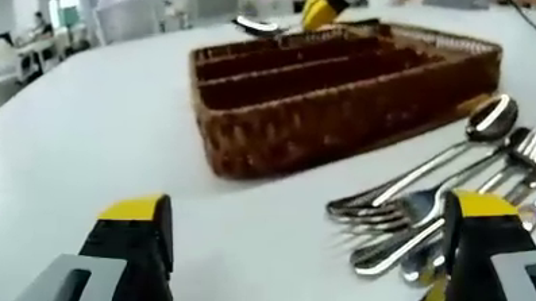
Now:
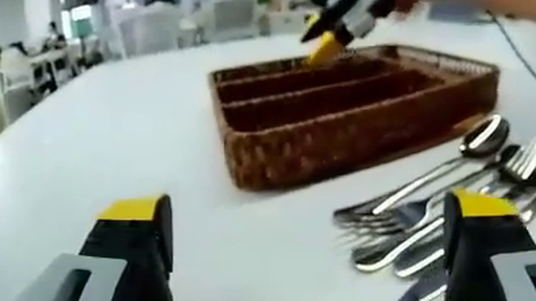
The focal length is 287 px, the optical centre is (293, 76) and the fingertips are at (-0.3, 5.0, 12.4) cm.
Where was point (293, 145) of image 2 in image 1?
[278, 126]
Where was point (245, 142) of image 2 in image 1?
[221, 121]
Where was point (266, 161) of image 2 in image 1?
[247, 145]
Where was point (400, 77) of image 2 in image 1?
[394, 55]
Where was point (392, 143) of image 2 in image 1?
[390, 125]
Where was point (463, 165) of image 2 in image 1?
[471, 149]
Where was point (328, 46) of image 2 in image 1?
[321, 12]
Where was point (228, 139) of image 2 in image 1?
[202, 118]
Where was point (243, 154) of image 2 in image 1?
[220, 136]
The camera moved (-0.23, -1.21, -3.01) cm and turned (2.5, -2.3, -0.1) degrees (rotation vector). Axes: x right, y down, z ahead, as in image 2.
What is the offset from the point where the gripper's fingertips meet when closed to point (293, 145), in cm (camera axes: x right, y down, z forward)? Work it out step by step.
Same point in image 1: (278, 126)
Lens distortion: small
Without the rotation = (278, 126) rotated by (-2.5, 2.3, 0.1) degrees = (289, 139)
Parallax in y = 139 - 145 = -6 px, too small to triangulate
Estimated depth ≈ 21.9 cm
Right of the camera = (x - centre x) * depth / focal length = (293 - 293) * 21.9 / 287 = 0.0 cm
Down from the camera = (y - centre y) * depth / focal length = (145 - 76) * 21.9 / 287 = 5.3 cm
From the fingertips = (right, down, depth) - fingertips = (0.0, 5.3, 21.9) - (-0.3, 5.0, 12.4) = (0.3, 0.3, 9.5) cm
Would the fingertips close on that exact spot? no
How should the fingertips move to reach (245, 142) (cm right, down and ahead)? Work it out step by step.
Same point in image 1: (221, 121)
Lens distortion: small
Without the rotation = (221, 121) rotated by (-2.5, 2.3, 0.1) degrees = (233, 133)
Parallax in x = 233 - 245 = -12 px
Pixels from centre = 233 - 293 = -60 px
Depth = (focal length * move right - pixels from centre * move ahead) / parallax = (287 * (-0.23) - (-60) * (-3.01)) / (-12) = (-66.01 - 180.6) / (-12) = -246.61 / (-12) = 20.6 cm
Right of the camera ≈ -3.6 cm
Down from the camera ≈ 4.9 cm
From the fingertips = (right, down, depth) - fingertips = (-3.6, 4.9, 20.6) - (-0.3, 5.0, 12.4) = (-3.3, -0.1, 8.2) cm
Would the fingertips close on that exact spot? no
